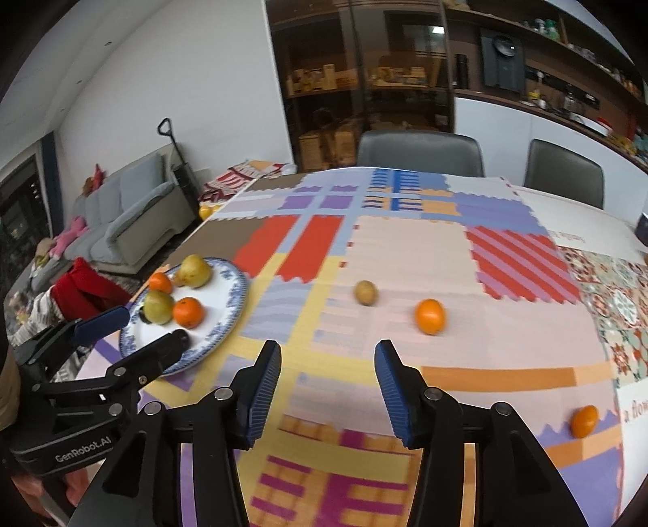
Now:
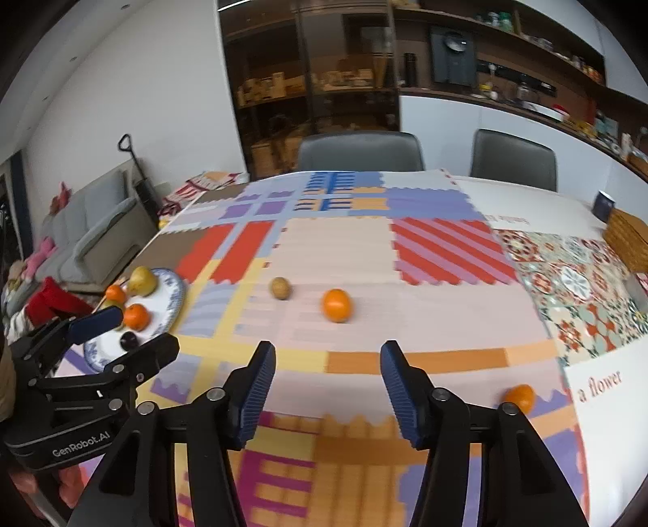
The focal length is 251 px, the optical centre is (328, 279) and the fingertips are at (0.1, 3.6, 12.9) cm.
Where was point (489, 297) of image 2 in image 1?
[559, 316]
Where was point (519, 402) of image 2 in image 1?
[587, 420]
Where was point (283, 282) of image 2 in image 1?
[370, 287]
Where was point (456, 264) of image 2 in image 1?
[530, 280]
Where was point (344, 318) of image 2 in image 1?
[437, 330]
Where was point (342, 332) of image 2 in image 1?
[435, 346]
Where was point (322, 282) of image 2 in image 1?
[408, 289]
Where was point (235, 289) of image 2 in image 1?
[309, 289]
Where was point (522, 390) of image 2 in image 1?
[588, 411]
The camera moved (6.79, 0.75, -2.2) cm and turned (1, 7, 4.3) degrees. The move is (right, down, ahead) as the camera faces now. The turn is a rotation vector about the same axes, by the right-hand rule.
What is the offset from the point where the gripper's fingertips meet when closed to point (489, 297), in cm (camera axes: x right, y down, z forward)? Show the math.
In image 1: (559, 316)
Lens distortion: too large to triangulate
Depth by eye ≈ 27.0 cm
Right of the camera ≈ 20.4 cm
Down from the camera ≈ 2.2 cm
From the fingertips = (right, down, depth) - fingertips = (20.4, 2.2, 27.0) - (0.1, 3.6, 12.9) = (20.3, -1.4, 14.1) cm
Between the fingers? no
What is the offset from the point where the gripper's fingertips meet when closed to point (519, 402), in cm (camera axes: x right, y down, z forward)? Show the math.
In image 1: (587, 420)
Lens distortion: too large to triangulate
Depth by eye ≈ 15.0 cm
Right of the camera ≈ 16.6 cm
Down from the camera ≈ 10.7 cm
From the fingertips = (right, down, depth) - fingertips = (16.6, 10.7, 15.0) - (0.1, 3.6, 12.9) = (16.5, 7.1, 2.1) cm
Between the fingers? no
